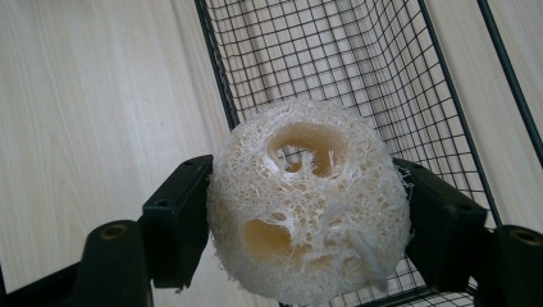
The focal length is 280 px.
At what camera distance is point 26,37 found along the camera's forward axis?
26.8 cm

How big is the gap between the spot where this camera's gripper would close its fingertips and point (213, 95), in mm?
172

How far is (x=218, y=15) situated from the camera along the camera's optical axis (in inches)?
10.53

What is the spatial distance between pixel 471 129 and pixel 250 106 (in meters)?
0.205

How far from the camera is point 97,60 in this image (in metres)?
0.265

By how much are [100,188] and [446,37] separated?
1.160ft

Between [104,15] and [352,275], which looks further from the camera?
[104,15]

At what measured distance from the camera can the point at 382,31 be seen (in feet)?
0.867

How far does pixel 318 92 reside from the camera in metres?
0.260

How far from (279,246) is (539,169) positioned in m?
0.297

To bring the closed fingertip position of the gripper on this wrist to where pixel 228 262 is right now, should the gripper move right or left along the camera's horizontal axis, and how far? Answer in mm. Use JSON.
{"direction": "left", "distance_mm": 21}

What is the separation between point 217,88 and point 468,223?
9.14 inches

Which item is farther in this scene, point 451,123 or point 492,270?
point 451,123

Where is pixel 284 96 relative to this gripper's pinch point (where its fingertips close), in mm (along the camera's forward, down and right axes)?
(146, -59, 4)

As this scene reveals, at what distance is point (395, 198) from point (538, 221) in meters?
0.269

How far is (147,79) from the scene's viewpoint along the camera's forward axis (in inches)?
10.34

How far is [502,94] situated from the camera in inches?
10.11

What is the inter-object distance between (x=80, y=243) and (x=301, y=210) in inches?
10.27

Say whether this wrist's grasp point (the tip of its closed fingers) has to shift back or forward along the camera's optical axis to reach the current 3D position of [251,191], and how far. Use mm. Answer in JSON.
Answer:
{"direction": "back", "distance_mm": 36}

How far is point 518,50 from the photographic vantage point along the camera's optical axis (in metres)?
0.260

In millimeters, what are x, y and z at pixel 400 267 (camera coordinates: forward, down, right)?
(246, 102, 115)

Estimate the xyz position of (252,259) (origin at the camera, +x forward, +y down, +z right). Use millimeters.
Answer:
(76, 29, -5)

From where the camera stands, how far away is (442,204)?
6.9 cm

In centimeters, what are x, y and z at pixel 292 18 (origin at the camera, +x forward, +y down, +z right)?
(26.6, -12.9, 2.1)

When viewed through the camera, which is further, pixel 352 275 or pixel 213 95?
pixel 213 95
